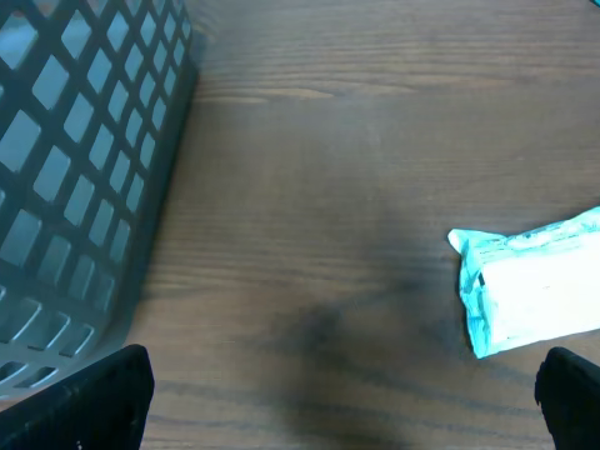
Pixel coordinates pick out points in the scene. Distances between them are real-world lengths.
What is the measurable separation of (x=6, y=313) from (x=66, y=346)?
0.048 m

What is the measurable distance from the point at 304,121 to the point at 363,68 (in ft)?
0.271

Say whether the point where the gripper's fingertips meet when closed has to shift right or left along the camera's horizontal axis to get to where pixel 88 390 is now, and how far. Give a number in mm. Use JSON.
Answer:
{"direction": "left", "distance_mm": 49}

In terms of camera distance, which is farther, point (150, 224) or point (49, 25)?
point (150, 224)

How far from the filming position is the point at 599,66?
326 millimetres

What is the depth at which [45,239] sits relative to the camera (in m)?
0.198

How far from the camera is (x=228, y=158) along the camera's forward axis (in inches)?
13.75

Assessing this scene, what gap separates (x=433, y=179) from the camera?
0.989 ft

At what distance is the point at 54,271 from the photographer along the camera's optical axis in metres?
0.205

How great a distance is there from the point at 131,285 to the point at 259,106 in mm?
188

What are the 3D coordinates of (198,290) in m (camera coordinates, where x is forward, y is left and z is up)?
(0.293, 0.070, -0.046)

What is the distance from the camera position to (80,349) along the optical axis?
0.232m

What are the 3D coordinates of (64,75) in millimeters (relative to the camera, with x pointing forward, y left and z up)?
(207, 112, 72)

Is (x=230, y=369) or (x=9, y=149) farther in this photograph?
(x=230, y=369)

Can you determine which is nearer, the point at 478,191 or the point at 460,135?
the point at 478,191

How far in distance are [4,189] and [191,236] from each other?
5.85 inches

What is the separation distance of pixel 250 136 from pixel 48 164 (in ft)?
0.596

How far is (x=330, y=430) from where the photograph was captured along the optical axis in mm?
232

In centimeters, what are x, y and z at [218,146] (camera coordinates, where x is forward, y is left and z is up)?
(35.8, 6.9, 6.7)

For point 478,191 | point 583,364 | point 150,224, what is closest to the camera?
point 583,364

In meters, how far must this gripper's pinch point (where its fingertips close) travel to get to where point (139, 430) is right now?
0.050

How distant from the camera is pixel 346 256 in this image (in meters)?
0.284

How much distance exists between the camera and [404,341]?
0.812ft

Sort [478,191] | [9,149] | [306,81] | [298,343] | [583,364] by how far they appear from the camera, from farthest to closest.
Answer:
[306,81] > [478,191] > [298,343] > [9,149] > [583,364]

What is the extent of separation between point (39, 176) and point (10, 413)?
15.1 cm

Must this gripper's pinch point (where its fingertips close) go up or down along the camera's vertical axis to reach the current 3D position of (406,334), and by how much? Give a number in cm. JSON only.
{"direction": "down", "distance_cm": 3.5}

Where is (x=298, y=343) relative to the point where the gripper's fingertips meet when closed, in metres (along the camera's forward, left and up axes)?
(0.166, 0.010, -0.041)
